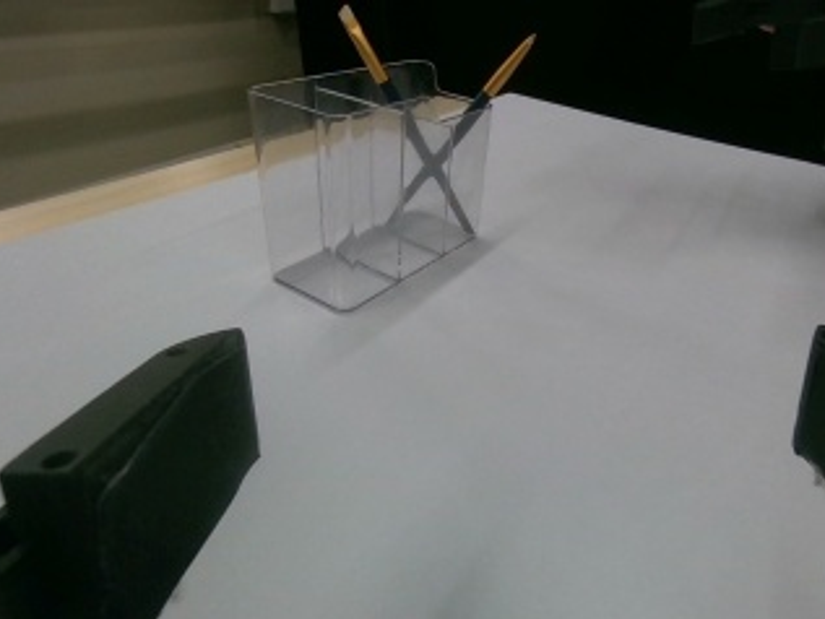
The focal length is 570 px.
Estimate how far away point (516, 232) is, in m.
0.386
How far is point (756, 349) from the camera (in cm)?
29.5
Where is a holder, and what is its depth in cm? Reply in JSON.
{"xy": [370, 162], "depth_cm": 26.1}
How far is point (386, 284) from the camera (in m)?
0.309
